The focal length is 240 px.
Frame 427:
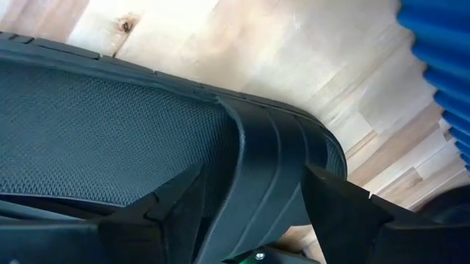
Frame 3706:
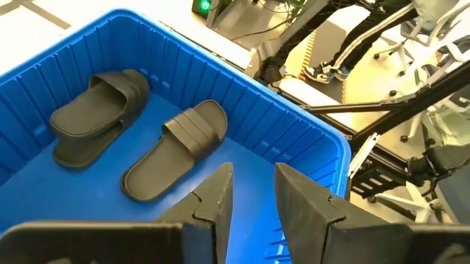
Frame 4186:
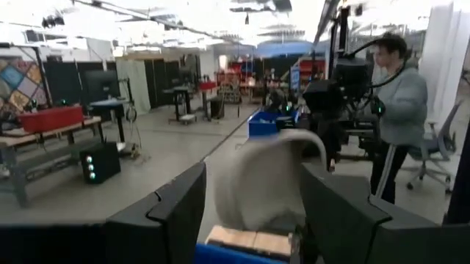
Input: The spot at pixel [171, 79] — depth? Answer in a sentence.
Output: In camera coordinates, the spot at pixel [171, 79] has a depth of 6108 millimetres.
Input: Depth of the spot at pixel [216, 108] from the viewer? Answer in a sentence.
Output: The spot at pixel [216, 108] has a depth from the camera of 6018 millimetres.
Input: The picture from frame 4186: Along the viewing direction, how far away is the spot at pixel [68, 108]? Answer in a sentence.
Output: Looking through the camera, the spot at pixel [68, 108] is about 2901 millimetres away.
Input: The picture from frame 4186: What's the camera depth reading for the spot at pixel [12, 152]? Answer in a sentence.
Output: The camera is separated from the spot at pixel [12, 152] by 2706 millimetres.
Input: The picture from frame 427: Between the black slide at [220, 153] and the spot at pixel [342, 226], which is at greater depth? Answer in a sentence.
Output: Of the pair the black slide at [220, 153] and the spot at pixel [342, 226], the one farther out is the black slide at [220, 153].
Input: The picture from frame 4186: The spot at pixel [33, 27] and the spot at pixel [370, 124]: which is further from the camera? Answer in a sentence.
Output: Ranking the spot at pixel [33, 27] and the spot at pixel [370, 124] by depth, the farther comes out as the spot at pixel [33, 27].
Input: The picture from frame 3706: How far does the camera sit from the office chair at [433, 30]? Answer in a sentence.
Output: The office chair at [433, 30] lies at roughly 2522 millimetres from the camera.
